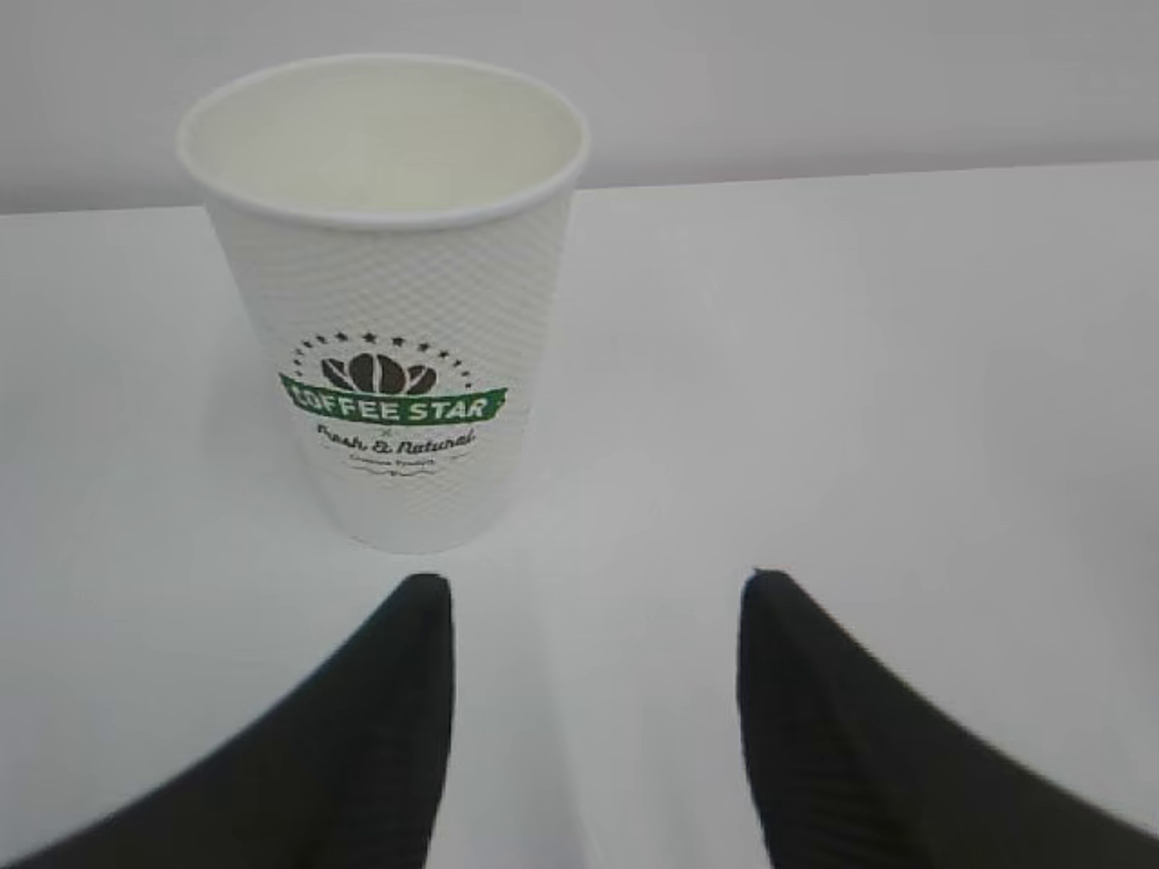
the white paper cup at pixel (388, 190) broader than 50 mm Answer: yes
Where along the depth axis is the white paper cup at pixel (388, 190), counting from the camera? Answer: 0.249 m from the camera.
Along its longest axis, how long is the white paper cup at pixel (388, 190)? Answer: I'd put the white paper cup at pixel (388, 190) at 0.114 m.
